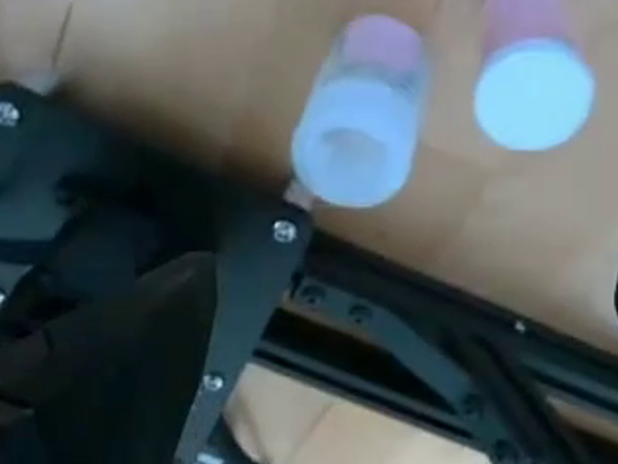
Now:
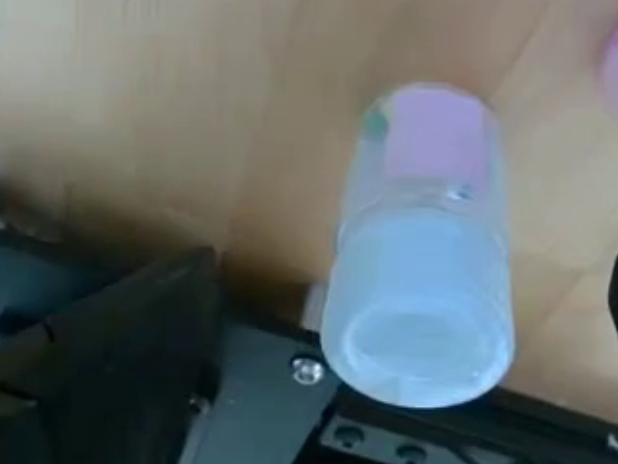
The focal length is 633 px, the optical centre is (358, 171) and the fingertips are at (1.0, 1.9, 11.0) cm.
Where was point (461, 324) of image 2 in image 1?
[378, 140]
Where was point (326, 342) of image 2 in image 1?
[295, 151]
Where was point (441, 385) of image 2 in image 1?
[364, 187]
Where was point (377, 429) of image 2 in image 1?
[335, 289]
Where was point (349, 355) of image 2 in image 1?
[309, 156]
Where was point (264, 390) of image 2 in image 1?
[251, 249]
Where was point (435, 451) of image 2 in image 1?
[381, 312]
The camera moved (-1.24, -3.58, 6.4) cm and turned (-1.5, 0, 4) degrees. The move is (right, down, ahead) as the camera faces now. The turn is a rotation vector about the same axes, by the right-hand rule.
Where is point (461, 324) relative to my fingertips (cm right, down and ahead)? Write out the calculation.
Same point in image 1: (378, 140)
Lens distortion: small
With the camera's turn undone = (378, 140) rotated by (1.5, 0, -4) degrees = (375, 122)
Parallax in y = 122 - 324 = -202 px
Pixels from centre = 122 - 171 = -49 px
Depth = (focal length × move down - pixels from centre × move ahead) / parallax = (633 × (-3.58) - (-49) × 6.4) / (-202) = (-2266.14 - (-313.6)) / (-202) = -1952.54 / (-202) = 9.7 cm
Right of the camera = (x - centre x) × depth / focal length = (461 - 358) × 9.7 / 633 = 1.6 cm
Down from the camera = (y - centre y) × depth / focal length = (324 - 171) × 9.7 / 633 = 2.3 cm
Offset = (right, down, depth) - fingertips = (1.6, 2.3, 9.7) - (1.0, 1.9, 11.0) = (0.6, 0.4, -1.3) cm
If I closed now, would that point be between the fingertips? yes
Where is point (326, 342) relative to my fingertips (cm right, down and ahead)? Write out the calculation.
Same point in image 1: (295, 151)
Lens distortion: small
With the camera's turn undone = (295, 151) rotated by (1.5, 0, -4) degrees = (293, 139)
Parallax in y = 139 - 342 = -203 px
Pixels from centre = 139 - 171 = -32 px
Depth = (focal length × move down - pixels from centre × move ahead) / parallax = (633 × (-3.58) - (-32) × 6.4) / (-203) = (-2266.14 - (-204.8)) / (-203) = -2061.34 / (-203) = 10.2 cm
Right of the camera = (x - centre x) × depth / focal length = (326 - 358) × 10.2 / 633 = -0.5 cm
Down from the camera = (y - centre y) × depth / focal length = (342 - 171) × 10.2 / 633 = 2.8 cm
Offset = (right, down, depth) - fingertips = (-0.5, 2.8, 10.2) - (1.0, 1.9, 11.0) = (-1.5, 0.9, -0.8) cm
If I closed now, would that point be between the fingertips? yes
